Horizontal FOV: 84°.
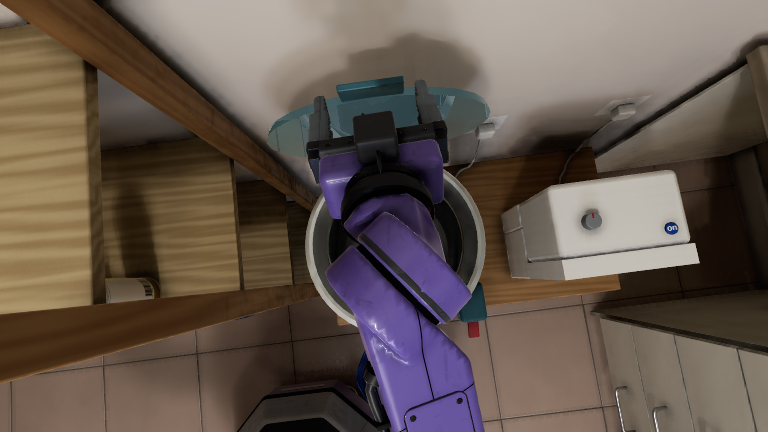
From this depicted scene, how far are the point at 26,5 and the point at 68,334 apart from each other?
0.24 metres

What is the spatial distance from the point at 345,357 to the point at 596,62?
1.17m

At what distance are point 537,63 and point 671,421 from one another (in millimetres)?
934

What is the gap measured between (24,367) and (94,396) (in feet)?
5.05

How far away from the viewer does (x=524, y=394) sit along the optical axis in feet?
4.65

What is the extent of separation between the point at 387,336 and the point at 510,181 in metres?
0.99

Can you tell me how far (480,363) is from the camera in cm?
143.7

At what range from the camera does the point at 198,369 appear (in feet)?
4.84

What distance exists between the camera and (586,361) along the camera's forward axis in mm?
1423

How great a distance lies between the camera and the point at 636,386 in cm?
116.8

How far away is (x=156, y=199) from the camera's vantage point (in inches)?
28.74

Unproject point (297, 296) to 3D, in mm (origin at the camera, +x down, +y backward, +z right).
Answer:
(178, -946, -191)

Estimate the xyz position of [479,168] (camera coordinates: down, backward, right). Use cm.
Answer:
(-12.9, -116.0, 25.9)

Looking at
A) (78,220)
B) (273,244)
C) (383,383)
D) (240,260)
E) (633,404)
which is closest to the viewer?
(383,383)

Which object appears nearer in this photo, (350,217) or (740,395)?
(350,217)

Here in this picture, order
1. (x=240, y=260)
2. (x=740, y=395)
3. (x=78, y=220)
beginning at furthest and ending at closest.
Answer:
1. (x=740, y=395)
2. (x=240, y=260)
3. (x=78, y=220)

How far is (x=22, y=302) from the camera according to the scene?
0.37 m

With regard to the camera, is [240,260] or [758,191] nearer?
[240,260]

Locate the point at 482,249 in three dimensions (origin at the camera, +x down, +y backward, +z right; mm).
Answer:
(60, -762, 175)

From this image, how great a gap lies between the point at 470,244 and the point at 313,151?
1.886ft

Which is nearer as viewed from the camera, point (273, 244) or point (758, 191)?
point (273, 244)

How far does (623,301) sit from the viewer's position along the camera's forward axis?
1.44m

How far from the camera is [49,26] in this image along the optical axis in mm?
345
